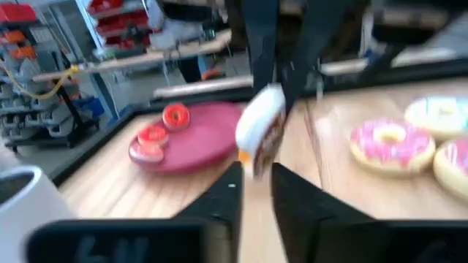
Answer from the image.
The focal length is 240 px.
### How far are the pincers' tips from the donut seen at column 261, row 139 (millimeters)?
I estimate 17mm.

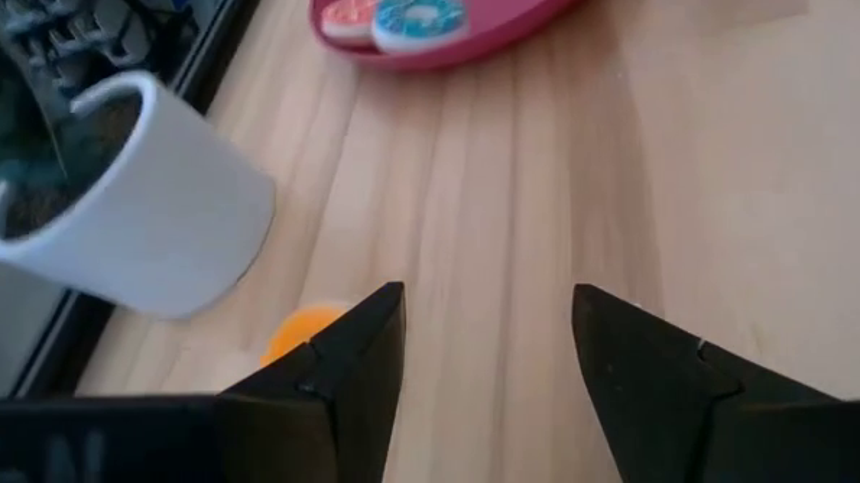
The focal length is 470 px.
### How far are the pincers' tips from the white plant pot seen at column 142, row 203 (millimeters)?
I estimate 153mm.

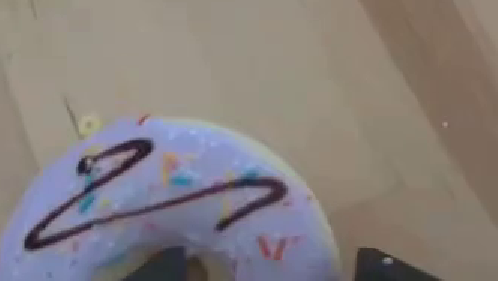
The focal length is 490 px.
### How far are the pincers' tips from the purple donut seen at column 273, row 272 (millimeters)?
I estimate 2mm.

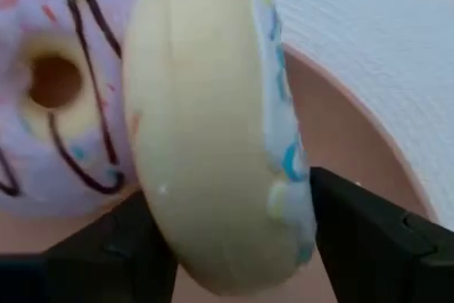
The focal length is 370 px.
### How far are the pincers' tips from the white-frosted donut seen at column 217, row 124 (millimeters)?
I estimate 47mm.

